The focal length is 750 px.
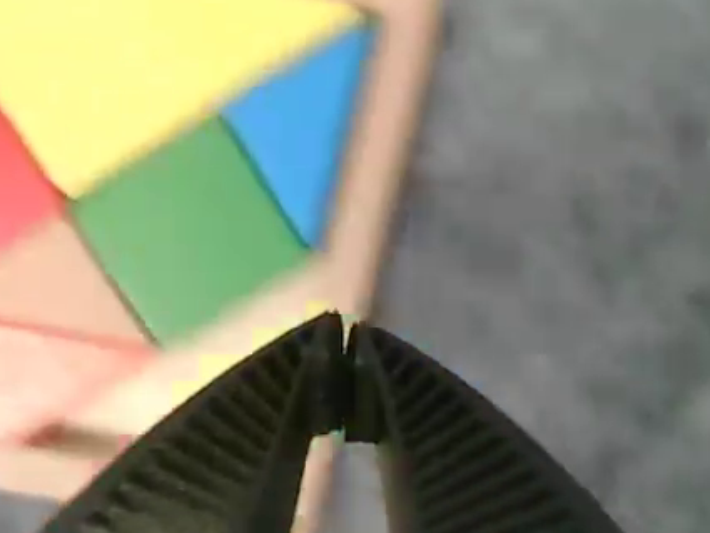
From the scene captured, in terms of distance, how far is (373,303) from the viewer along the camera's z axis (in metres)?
0.166

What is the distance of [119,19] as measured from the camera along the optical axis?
14.8 centimetres

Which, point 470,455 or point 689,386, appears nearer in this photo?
point 470,455

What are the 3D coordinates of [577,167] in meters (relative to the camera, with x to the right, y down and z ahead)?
(0.049, -0.022, 0.162)

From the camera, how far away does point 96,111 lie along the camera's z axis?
5.91 inches

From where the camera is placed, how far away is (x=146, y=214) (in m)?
0.152

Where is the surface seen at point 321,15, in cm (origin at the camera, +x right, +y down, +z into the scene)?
(-0.7, -5.0, 14.8)

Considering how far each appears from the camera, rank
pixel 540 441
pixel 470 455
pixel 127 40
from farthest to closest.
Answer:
pixel 540 441
pixel 127 40
pixel 470 455

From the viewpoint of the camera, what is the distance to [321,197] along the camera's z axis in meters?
0.153

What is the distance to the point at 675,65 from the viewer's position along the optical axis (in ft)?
0.515

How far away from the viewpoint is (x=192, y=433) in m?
0.100

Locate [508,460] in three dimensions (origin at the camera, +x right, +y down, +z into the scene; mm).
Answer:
(20, 25, 96)

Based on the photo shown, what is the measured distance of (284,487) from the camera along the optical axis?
10.3cm

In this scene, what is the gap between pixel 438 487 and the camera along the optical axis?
0.305ft

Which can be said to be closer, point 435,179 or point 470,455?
point 470,455

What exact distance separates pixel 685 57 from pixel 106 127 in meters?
0.122

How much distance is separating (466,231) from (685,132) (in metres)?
0.052

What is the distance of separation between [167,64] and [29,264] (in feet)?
0.160

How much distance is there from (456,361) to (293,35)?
0.078 meters

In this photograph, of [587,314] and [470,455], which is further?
[587,314]

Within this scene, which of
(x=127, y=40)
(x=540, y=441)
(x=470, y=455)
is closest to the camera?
(x=470, y=455)

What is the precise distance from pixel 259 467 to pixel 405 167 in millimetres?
84
